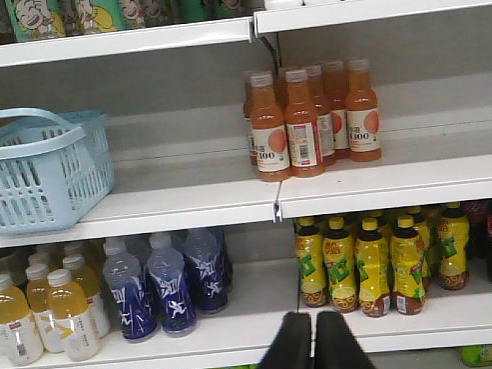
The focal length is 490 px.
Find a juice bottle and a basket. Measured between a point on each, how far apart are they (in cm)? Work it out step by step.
Juice bottle: pixel (361, 102), depth ≈ 97.2 cm
Basket: pixel (53, 165), depth ≈ 79.6 cm
Offset in the image plane ≈ 53.1 cm
Depth offset = 97.2 - 79.6 = 17.6 cm
Total distance = sqrt(offset in the image plane^2 + depth offset^2) = sqrt(53.1^2 + 17.6^2) = 55.9 cm
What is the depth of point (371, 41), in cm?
108.4
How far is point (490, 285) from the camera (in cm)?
106.9
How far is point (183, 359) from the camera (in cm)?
97.9
